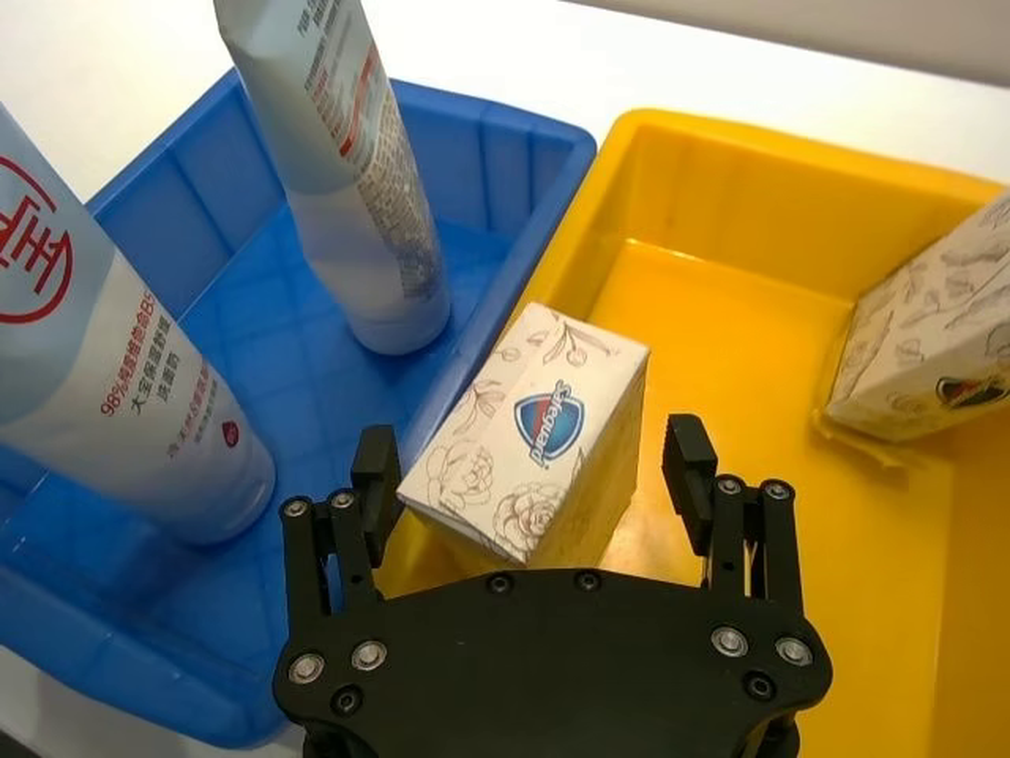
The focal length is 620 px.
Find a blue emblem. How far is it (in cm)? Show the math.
Pixel: (529, 428)
Edge pixels: (523, 438), (583, 407)
Size in pixels = √((583 − 523)² + (438 − 407)²) = 68 px
Real size ≈ 1.4 cm
Distance = focal length × real size ÷ size in pixels = 620 × 1.4 ÷ 68 = 12.8 cm
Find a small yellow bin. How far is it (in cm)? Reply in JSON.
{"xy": [758, 221], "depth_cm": 26.4}
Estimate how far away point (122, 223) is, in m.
0.240
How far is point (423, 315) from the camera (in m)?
0.253
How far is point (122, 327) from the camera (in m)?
0.156
